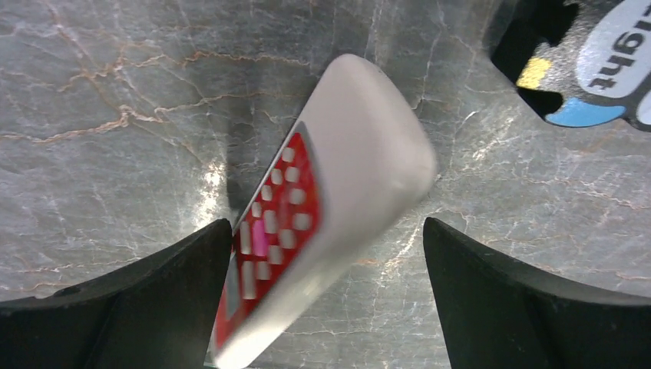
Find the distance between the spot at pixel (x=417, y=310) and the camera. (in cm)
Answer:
21.8 cm
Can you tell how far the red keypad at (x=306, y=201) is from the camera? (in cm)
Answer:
10.9 cm
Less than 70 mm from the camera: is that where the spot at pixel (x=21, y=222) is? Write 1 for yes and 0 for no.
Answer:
0
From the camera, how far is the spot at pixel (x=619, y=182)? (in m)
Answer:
0.147 m
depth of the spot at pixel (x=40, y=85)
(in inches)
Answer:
4.4 in
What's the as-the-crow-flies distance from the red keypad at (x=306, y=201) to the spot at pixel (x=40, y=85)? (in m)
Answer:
0.099 m
